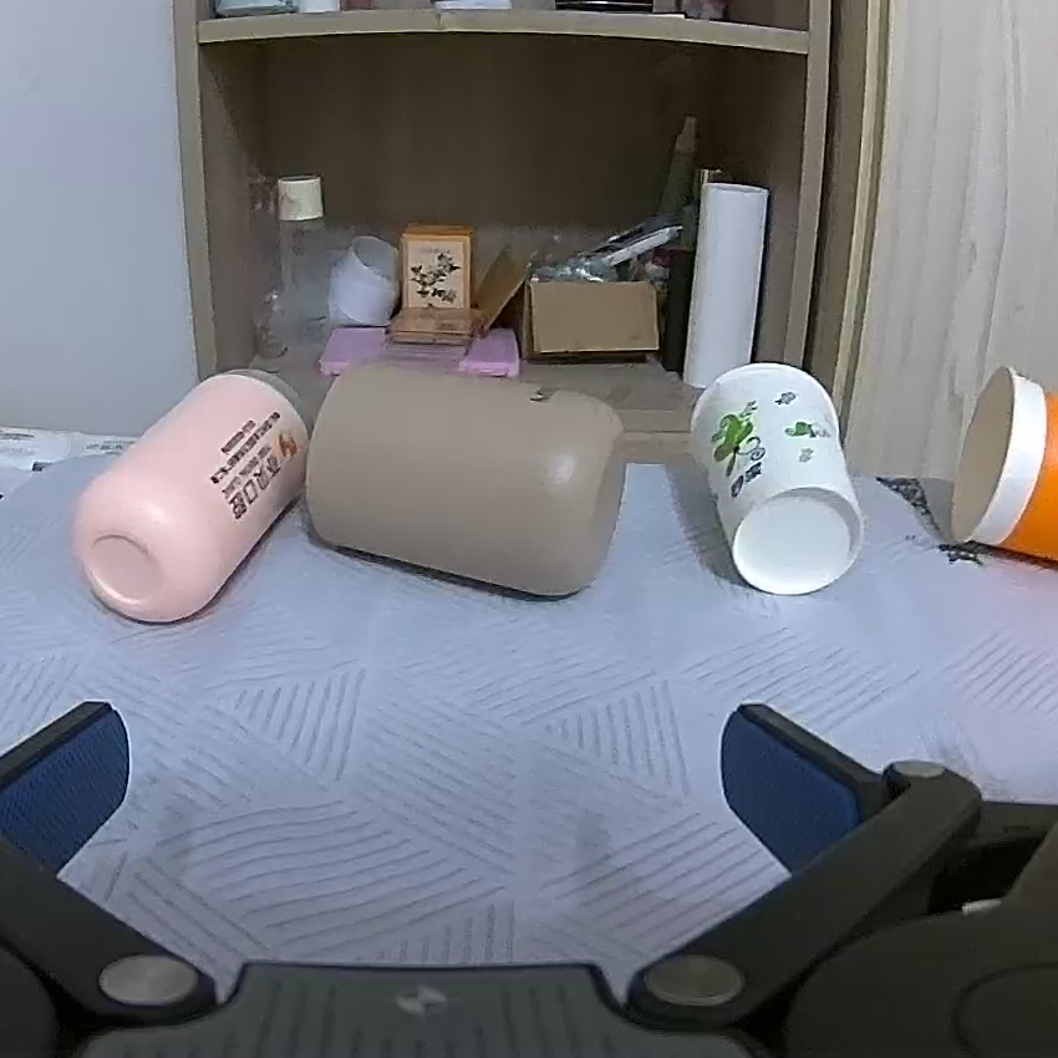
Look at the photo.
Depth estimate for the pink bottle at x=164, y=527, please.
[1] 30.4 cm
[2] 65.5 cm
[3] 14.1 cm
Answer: 1
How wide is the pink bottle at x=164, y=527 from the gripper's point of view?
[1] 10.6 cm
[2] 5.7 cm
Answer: 2
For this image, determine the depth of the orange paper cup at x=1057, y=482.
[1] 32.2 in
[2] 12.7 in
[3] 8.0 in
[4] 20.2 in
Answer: 2
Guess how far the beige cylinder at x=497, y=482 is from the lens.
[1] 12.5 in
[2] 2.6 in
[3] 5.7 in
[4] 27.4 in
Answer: 1
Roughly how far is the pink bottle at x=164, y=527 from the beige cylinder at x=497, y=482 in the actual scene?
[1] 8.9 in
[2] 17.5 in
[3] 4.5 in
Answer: 3
